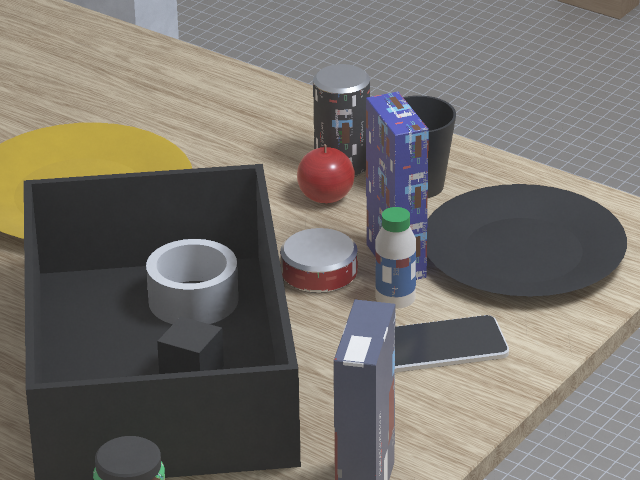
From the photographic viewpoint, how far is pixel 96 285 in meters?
2.577

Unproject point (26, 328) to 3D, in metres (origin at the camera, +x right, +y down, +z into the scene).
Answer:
(-0.289, 0.087, 2.308)

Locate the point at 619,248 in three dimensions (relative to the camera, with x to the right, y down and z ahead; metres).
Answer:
(0.331, 0.009, 2.598)

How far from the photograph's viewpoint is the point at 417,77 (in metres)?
4.390

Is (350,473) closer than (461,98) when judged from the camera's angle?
Yes

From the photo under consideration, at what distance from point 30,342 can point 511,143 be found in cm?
201.5

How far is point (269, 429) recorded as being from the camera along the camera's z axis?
228.2 centimetres

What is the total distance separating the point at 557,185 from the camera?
2.743 meters

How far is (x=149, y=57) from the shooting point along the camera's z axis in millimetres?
3016

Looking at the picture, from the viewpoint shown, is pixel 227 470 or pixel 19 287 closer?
pixel 227 470

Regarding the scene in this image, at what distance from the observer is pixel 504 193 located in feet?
8.858

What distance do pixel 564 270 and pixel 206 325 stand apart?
16.64 inches

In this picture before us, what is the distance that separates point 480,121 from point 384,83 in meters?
0.223

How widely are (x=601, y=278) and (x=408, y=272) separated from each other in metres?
0.213

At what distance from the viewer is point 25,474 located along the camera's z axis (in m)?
2.308

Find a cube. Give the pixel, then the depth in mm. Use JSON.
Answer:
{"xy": [190, 347], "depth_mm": 2394}

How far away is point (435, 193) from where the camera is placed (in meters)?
2.725

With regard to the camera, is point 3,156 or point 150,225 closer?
point 150,225
